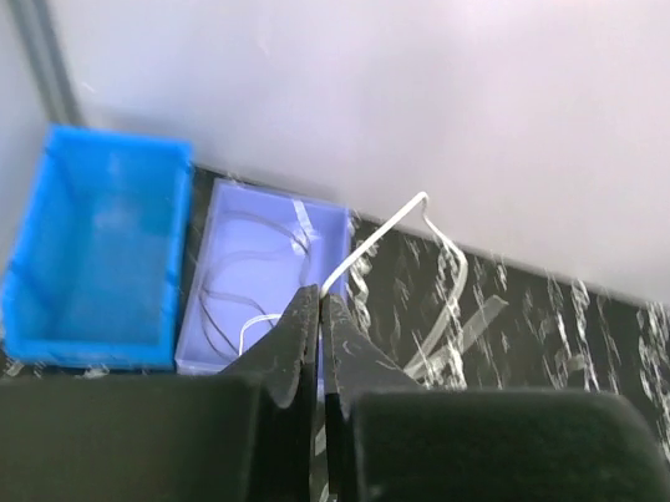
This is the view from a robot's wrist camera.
Estimate how far the spot at pixel (370, 354) lies from the spot at pixel (6, 360) in the physical scene. (Unit: cm)

approx. 54.7 cm

Along the viewing direction, how far away is the spot at pixel (9, 287)? (Unit: cm)

approx. 43.2 cm

Tell me the distance from the viewpoint to the spot at pixel (374, 55). (Unit: cm)

approx. 46.4 cm

I'd like the distance from the camera to the spot at pixel (466, 90). (Unit: cm)

approx. 48.1 cm

Where along the depth axis is the spot at pixel (6, 360), counting from the camera? (Unit: cm)

approx. 50.4 cm

How far is the spot at pixel (9, 287) from the spot at pixel (519, 340)? (Unit: cm)

approx. 61.3 cm

What is the true 3D distance from the spot at pixel (390, 295) to the spot at pixel (466, 90)? (Unit: cm)

approx. 29.0 cm

